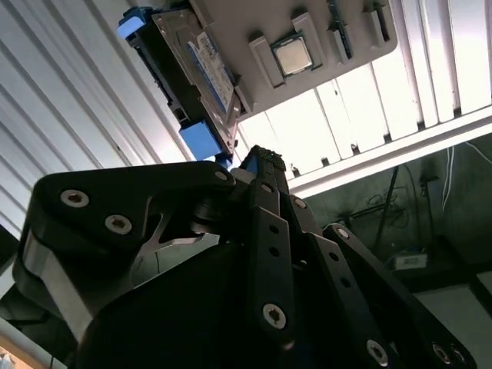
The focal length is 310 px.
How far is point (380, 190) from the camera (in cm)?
137.6
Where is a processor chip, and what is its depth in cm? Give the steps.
Location: (290, 53)
Endpoints: (286, 40), (299, 71)
Apparent size = sqrt((299 - 286)^2 + (71 - 40)^2) = 34 px
True size ≈ 3.4 cm
Distance = focal length * true size / apparent size = 310 * 3.4 / 34 = 31.0 cm
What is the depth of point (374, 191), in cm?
137.9
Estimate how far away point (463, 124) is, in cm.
35.9
